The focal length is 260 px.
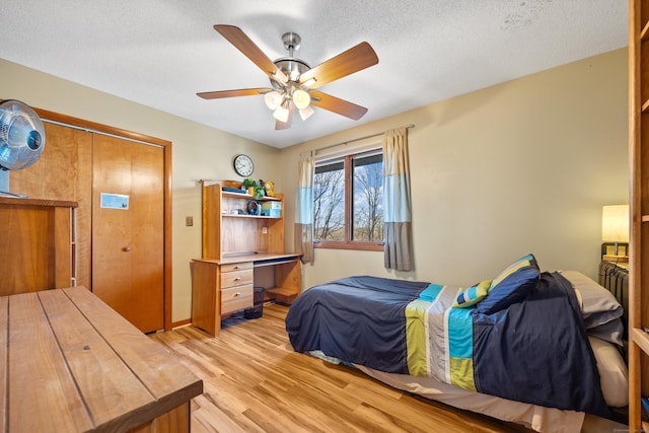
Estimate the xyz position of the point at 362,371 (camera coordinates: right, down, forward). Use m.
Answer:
(0.31, 1.26, 2.12)

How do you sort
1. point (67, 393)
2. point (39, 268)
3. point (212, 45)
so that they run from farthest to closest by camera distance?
point (212, 45), point (39, 268), point (67, 393)

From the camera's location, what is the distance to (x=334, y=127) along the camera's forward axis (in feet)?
11.2

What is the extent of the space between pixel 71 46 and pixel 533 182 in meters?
3.82

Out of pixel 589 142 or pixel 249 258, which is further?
pixel 249 258

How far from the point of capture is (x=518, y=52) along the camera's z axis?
6.52 ft

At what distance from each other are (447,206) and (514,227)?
60 centimetres

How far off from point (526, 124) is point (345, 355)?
8.34 ft

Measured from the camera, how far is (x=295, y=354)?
240cm

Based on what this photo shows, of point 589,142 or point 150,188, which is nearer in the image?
point 589,142

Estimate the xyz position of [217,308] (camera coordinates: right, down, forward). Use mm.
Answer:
(-1142, 985, 2773)

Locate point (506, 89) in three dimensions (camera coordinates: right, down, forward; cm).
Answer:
(168, -117, 240)

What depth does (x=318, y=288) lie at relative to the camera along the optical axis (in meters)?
2.44

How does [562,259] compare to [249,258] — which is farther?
[249,258]

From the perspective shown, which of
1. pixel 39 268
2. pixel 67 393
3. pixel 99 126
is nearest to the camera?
pixel 67 393

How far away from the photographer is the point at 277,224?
4.05 m

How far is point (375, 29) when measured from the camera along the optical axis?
174cm

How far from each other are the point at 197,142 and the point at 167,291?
1.81 metres

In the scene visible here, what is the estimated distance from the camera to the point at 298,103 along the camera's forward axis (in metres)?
1.82

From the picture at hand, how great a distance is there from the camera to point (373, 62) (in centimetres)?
154

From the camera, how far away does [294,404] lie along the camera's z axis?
5.71 feet

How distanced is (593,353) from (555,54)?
6.96 ft

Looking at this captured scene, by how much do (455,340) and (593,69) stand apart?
2.36 m
